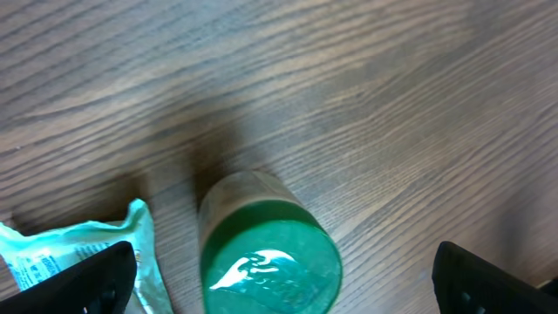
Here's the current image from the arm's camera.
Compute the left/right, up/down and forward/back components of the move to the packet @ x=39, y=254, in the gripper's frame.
left: 0.127 m, down: 0.040 m and forward: 0.041 m
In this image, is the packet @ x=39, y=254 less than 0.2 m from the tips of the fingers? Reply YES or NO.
YES
